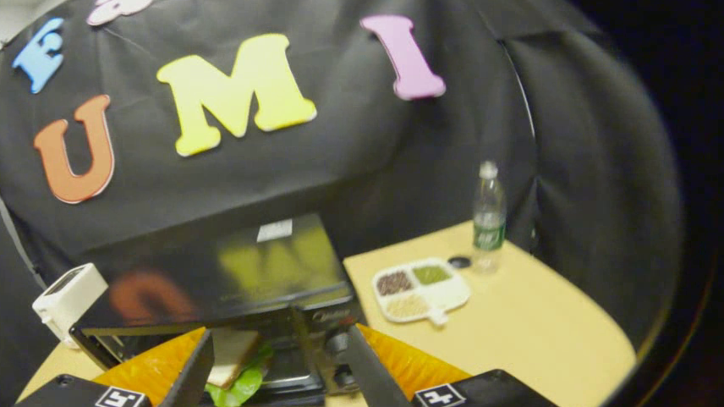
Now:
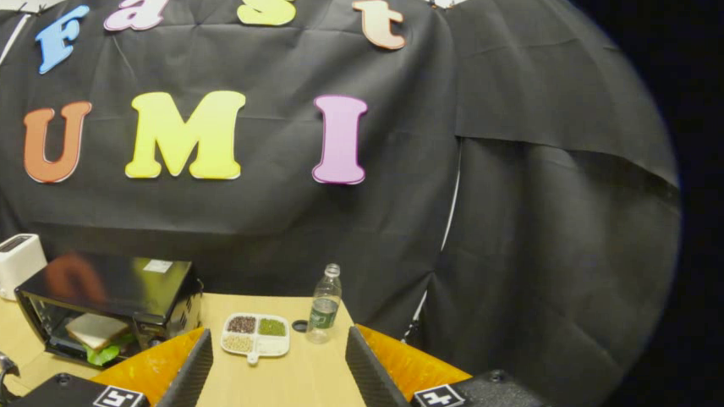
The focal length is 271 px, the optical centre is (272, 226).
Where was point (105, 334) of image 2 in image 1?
[232, 357]
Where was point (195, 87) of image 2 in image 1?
[225, 41]
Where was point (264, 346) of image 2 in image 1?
[438, 298]
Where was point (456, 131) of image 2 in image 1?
[494, 36]
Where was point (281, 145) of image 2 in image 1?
[347, 71]
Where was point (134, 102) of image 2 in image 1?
[160, 75]
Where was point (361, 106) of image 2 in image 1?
[406, 22]
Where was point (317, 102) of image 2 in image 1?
[364, 24]
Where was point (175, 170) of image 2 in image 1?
[238, 129]
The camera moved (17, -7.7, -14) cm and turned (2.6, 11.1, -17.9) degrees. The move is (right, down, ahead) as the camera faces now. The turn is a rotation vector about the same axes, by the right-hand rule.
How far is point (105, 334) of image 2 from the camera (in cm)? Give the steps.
Match in image 1: (232, 357)
Lens distortion: too large to triangulate
Depth by eye ~ 45.3 cm
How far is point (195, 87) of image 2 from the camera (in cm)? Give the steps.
Match in image 1: (225, 41)
Lens distortion: too large to triangulate
Depth by eye ~ 67.3 cm
